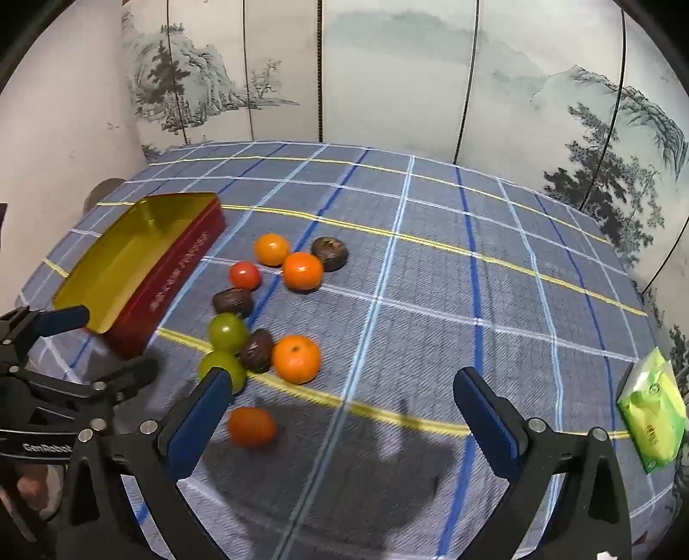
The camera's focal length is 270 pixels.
Range to the surface at (392, 386)? 19.5 centimeters
Report the depth value at the surface at (405, 426). 17.3 centimeters
how about the surface at (248, 360), is it farther than 40 centimeters from the camera Nope
The surface at (527, 171) and the surface at (216, 273): which is further from the camera? The surface at (527, 171)
So how far away from us is the surface at (543, 266) in this picture? 30.0 centimeters
